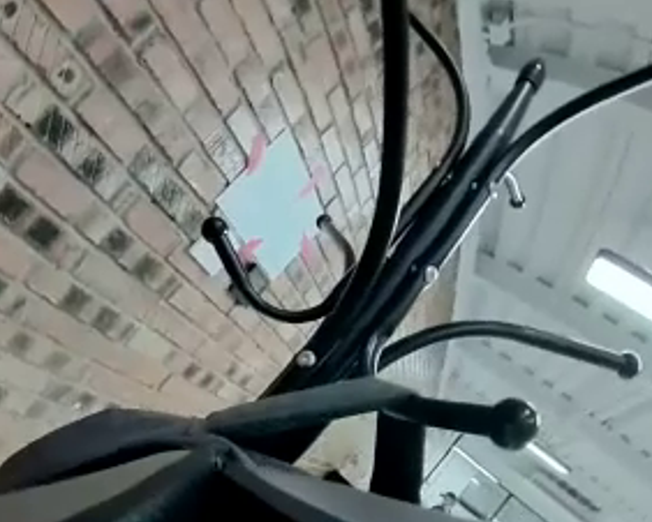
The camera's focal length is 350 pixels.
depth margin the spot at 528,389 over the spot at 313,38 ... 268 cm
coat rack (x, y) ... 389,118
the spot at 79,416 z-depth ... 56 cm
